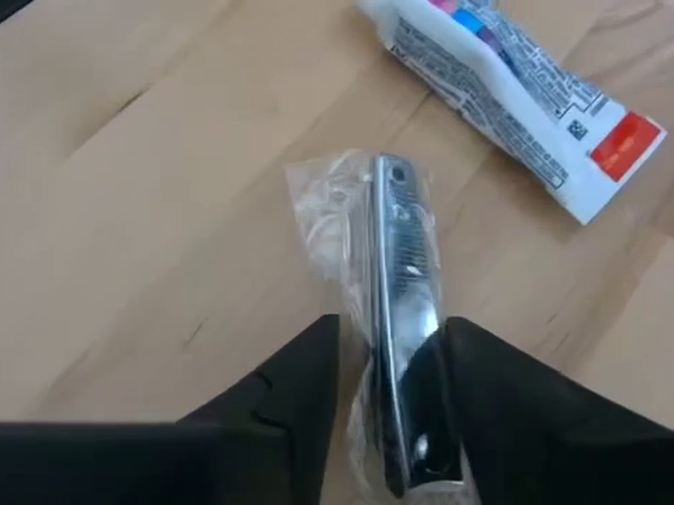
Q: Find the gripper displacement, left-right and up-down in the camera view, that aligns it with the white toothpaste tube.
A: right: 0.027 meters, then up: 0.054 meters
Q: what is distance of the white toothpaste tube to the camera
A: 0.109 meters
